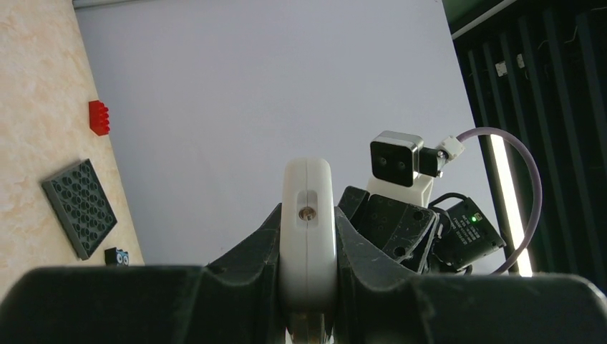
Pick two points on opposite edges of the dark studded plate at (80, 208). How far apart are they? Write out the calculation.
Actual size ≈ 13.2 cm
Opposite edges: (63, 168), (101, 242)
Size in the image = sqrt((101 - 63)^2 + (242 - 168)^2) = 83 px
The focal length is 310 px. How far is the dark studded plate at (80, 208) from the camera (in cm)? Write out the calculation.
Distance from the camera = focal length * actual size / size in the image = 310 * 13.2 / 83 = 49.3 cm
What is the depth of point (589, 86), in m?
1.62
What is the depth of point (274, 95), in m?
0.80
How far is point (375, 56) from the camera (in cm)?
84.8
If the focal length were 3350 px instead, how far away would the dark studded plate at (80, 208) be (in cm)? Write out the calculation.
Distance from the camera = focal length * actual size / size in the image = 3350 * 13.2 / 83 = 532.8 cm
